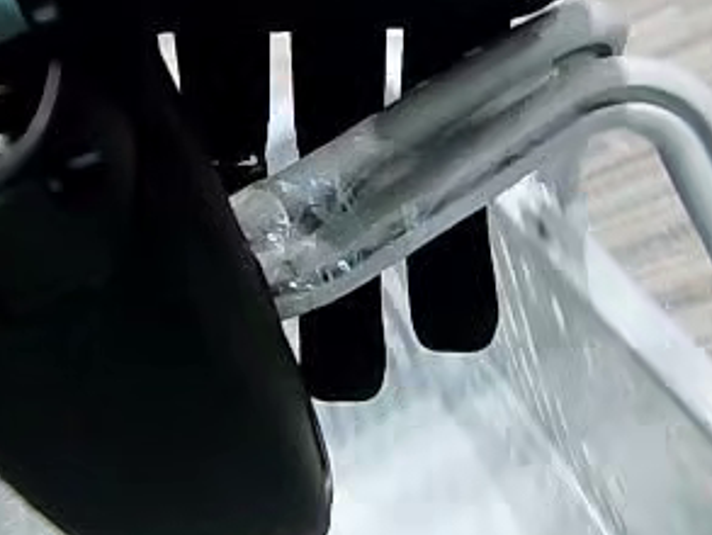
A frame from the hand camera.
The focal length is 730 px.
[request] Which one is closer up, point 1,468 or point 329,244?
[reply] Point 1,468.
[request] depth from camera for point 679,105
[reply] Around 4.8 in.
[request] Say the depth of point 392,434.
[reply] Around 17.0 in.
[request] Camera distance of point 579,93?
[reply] Around 4.1 in.
